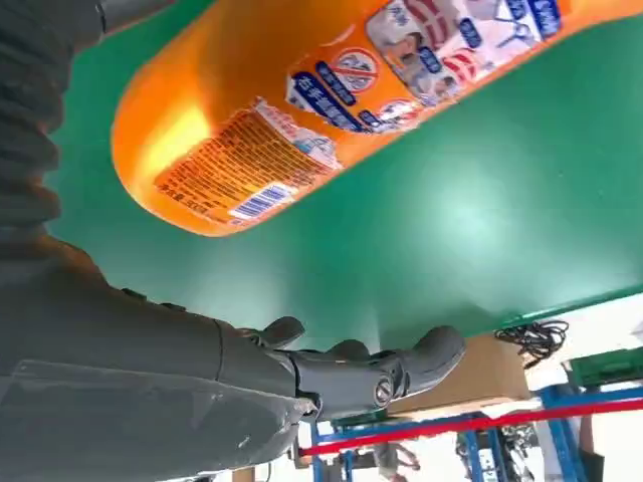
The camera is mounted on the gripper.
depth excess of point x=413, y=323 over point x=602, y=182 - 32 centimetres
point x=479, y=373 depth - 74 centimetres
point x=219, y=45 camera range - 15 centimetres
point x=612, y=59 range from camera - 23 centimetres
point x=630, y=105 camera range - 26 centimetres
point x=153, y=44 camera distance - 21 centimetres
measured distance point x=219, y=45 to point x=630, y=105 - 25 centimetres
